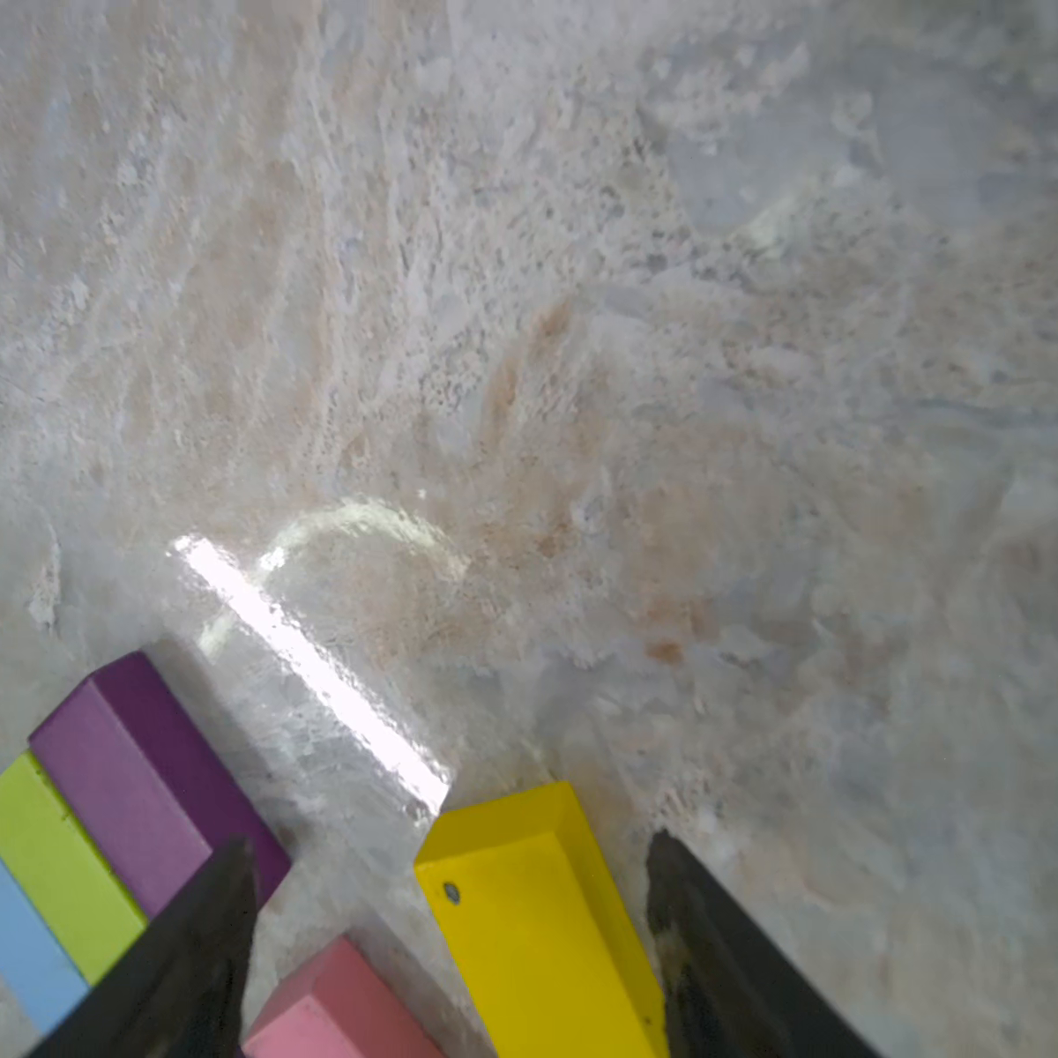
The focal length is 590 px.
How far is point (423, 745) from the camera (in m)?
0.122
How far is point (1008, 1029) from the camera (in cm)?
9.9
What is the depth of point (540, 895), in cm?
10.3
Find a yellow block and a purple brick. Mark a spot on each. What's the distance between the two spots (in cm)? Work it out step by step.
Yellow block: at (511, 868), depth ≈ 10.4 cm
Purple brick: at (153, 795), depth ≈ 12.7 cm
Offset across the image ≈ 7.5 cm
Depth offset = 12.7 − 10.4 = 2.3 cm
Total distance = √(offset across the image² + depth offset²) = √(7.5² + 2.3²) = 7.8 cm
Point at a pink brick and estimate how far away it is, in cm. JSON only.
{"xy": [335, 1011], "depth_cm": 12.5}
